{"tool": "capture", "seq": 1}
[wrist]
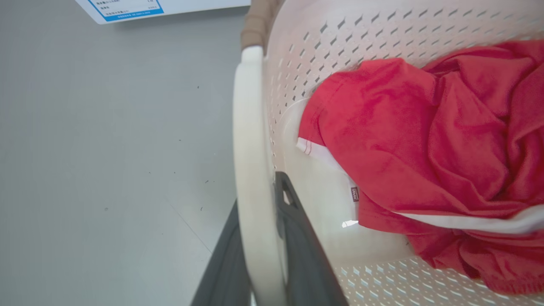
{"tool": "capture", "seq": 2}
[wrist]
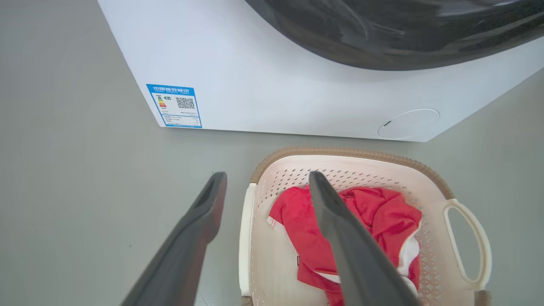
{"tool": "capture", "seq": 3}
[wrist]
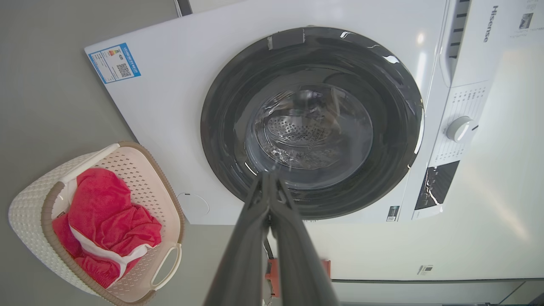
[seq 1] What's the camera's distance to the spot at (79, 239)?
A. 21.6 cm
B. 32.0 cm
A
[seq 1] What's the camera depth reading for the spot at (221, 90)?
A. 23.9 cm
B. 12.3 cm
A
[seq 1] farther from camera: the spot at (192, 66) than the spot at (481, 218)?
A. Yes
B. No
A
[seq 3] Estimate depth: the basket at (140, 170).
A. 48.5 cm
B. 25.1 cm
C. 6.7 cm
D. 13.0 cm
A
